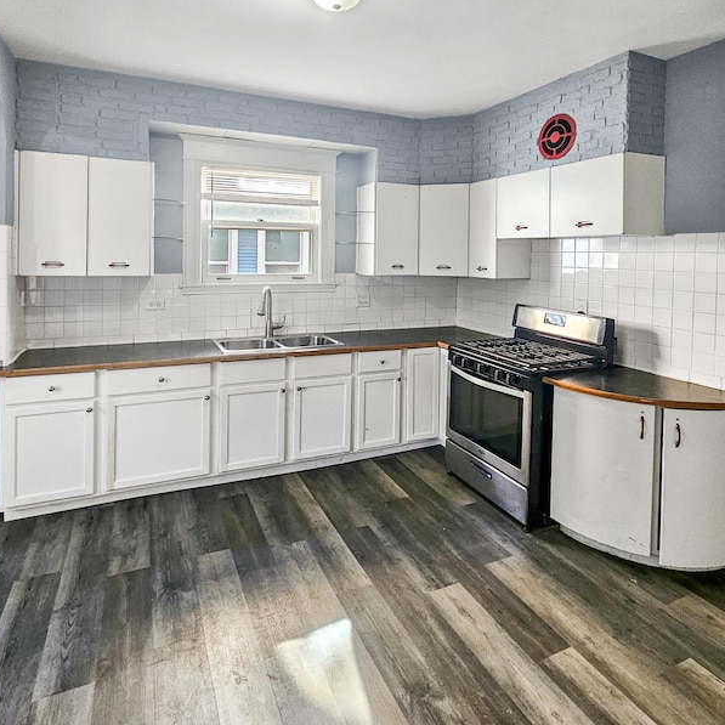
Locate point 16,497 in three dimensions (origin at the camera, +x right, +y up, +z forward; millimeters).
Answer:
(-1911, -744, 3096)

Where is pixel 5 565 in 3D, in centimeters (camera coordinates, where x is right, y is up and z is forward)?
(-171, -97, 270)

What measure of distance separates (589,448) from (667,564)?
63 cm

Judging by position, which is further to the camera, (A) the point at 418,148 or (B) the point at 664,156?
(A) the point at 418,148

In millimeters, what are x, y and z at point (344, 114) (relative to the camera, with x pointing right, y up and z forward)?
(-136, 1838, 4157)

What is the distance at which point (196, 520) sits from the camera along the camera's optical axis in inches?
127

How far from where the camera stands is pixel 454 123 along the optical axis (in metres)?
4.40

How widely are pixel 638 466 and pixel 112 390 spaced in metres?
2.85

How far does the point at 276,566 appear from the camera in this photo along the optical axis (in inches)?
109

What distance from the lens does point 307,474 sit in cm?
390

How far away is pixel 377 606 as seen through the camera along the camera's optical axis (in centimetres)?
247

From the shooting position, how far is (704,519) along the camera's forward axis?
2667mm

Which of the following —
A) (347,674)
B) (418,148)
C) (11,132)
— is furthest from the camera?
(418,148)

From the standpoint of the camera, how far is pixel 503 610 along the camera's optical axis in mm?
2458

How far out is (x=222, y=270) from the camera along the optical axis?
13.8 feet

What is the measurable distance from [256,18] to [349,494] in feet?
8.80

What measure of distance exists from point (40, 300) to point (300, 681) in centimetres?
286

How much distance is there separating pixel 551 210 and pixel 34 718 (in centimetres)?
350

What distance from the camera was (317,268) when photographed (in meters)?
4.46

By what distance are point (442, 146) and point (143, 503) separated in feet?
11.1

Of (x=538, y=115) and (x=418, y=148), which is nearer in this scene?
(x=538, y=115)

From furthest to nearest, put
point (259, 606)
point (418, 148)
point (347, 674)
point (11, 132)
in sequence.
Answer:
point (418, 148), point (11, 132), point (259, 606), point (347, 674)

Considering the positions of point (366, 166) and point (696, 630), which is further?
point (366, 166)
